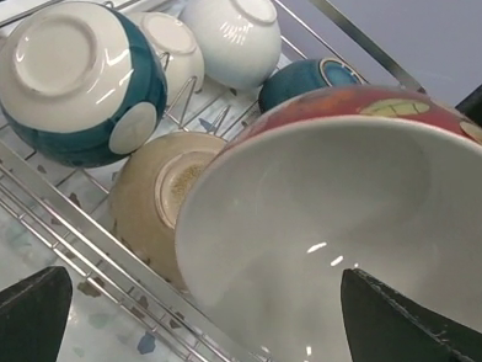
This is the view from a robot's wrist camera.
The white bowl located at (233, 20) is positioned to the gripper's right.
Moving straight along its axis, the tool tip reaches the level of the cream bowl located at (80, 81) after 16.9 cm.
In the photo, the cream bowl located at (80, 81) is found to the left of the gripper.
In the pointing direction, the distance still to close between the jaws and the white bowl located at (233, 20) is 36.5 cm.
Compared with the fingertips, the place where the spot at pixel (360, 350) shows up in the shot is lower.
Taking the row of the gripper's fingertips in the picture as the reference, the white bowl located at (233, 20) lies above it.
